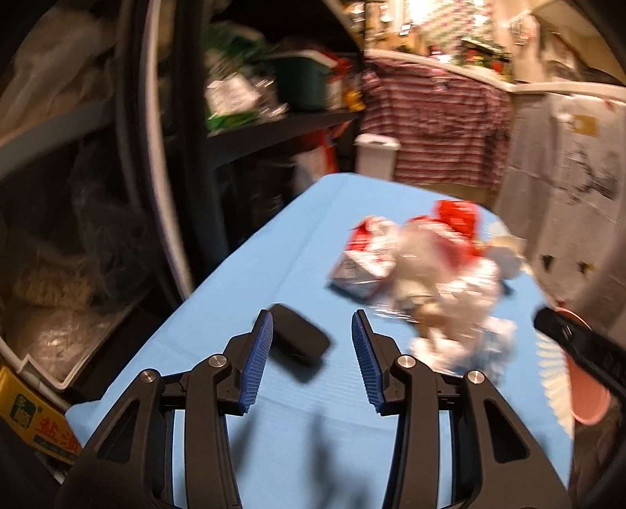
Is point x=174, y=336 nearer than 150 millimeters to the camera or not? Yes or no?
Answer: No.
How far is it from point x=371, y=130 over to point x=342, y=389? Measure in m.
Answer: ~1.265 meters.
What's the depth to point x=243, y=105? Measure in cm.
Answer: ~30.4 centimeters.
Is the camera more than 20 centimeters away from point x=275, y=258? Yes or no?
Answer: Yes.
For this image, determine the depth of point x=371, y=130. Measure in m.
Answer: ~1.135 meters.
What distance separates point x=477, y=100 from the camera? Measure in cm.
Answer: ~82.3 centimeters.
